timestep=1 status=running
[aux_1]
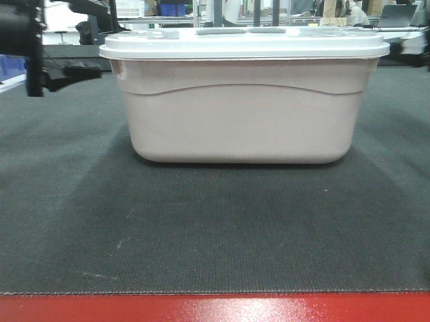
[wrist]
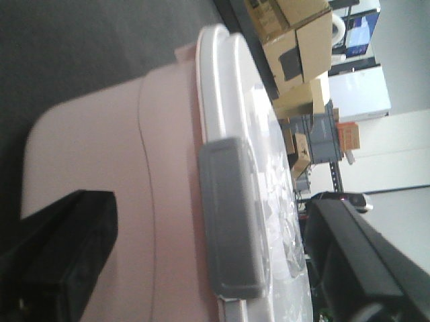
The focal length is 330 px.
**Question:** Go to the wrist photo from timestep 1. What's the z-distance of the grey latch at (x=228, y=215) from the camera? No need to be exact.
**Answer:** about 12 cm

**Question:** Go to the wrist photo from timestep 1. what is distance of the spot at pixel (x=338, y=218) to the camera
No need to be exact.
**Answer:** about 10 cm

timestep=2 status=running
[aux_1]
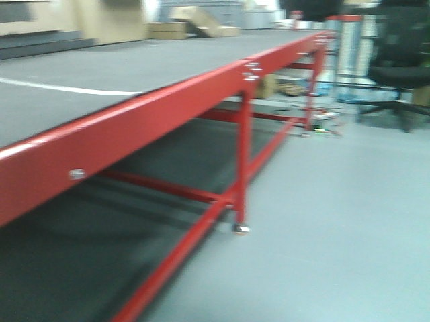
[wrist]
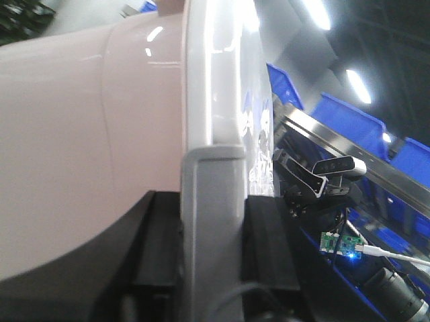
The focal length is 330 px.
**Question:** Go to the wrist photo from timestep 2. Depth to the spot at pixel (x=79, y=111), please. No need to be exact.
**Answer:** about 18 cm

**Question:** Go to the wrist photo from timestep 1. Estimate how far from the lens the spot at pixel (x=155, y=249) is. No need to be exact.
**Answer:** about 14 cm

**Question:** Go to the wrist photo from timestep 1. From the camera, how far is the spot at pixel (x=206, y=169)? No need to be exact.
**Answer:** about 13 cm

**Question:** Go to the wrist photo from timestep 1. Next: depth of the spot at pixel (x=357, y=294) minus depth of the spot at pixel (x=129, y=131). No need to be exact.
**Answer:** about -10 cm

